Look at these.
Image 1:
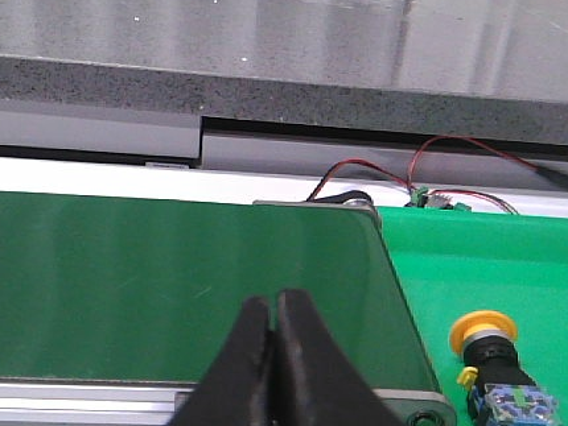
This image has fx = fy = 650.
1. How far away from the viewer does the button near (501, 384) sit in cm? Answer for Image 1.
34.0 cm
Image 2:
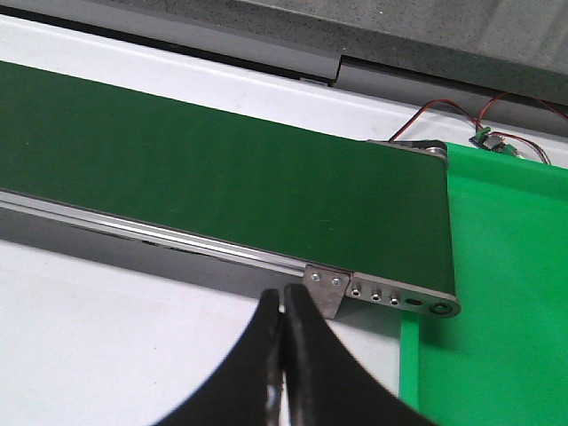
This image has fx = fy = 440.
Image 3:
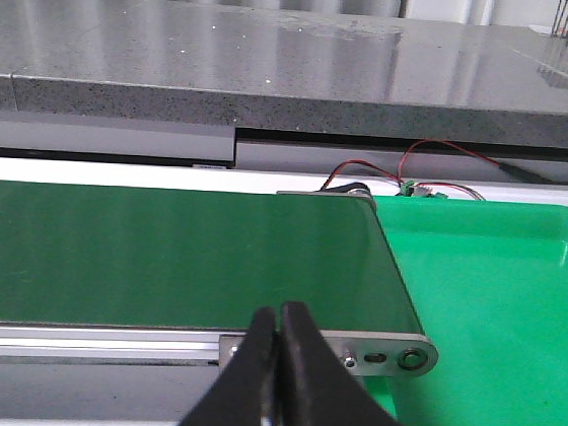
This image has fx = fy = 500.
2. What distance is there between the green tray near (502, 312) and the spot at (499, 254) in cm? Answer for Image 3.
8.6 cm
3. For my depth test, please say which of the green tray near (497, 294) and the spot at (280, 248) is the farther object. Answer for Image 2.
the green tray near (497, 294)
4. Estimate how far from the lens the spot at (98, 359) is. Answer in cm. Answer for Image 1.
26.9 cm
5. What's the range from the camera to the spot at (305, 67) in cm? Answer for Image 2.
57.2 cm
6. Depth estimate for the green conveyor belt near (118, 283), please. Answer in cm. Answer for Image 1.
31.3 cm
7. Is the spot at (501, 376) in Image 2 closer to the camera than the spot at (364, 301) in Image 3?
no
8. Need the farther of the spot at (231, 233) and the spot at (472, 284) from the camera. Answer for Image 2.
the spot at (472, 284)
